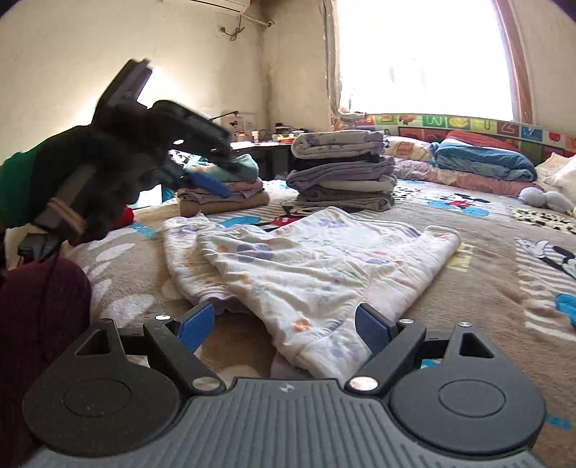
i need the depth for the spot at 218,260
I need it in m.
0.29 m
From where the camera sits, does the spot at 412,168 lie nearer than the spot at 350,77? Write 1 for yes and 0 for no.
1
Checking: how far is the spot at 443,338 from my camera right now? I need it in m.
0.08 m
